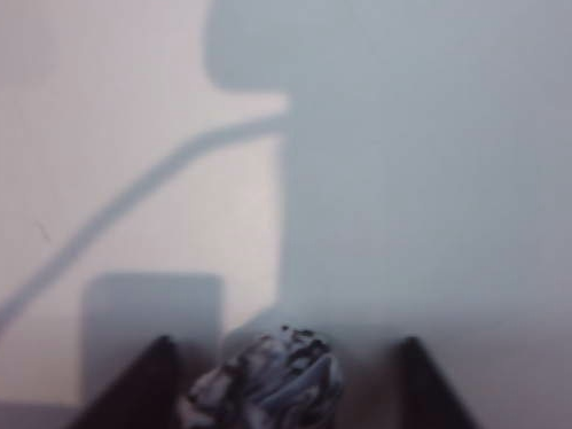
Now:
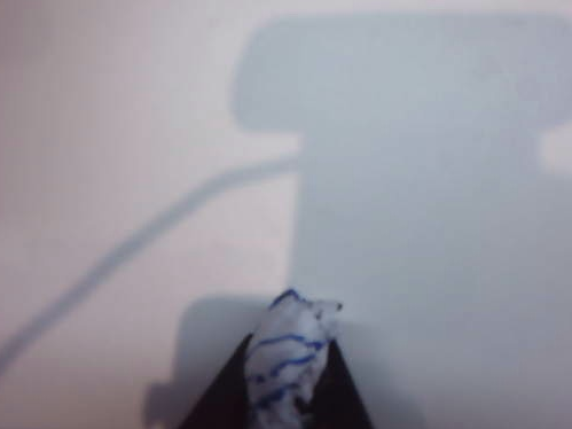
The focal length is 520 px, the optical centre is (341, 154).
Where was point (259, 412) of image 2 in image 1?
on the gripper
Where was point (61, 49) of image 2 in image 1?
out of view
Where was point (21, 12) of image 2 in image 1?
out of view
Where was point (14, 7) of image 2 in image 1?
out of view
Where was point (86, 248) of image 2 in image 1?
out of view
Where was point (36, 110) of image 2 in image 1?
out of view
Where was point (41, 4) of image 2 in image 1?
out of view
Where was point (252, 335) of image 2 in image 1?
on the gripper
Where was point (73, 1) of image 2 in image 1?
out of view
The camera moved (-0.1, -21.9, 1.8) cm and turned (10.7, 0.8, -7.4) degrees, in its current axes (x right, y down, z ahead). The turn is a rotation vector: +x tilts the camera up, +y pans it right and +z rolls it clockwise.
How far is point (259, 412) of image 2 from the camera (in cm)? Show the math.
Match in image 1: it moves with the camera, so can't triangulate
Depth ~ 8.9 cm
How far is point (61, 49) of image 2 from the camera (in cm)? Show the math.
Match in image 1: out of view, so can't triangulate
Depth ~ 12.9 cm
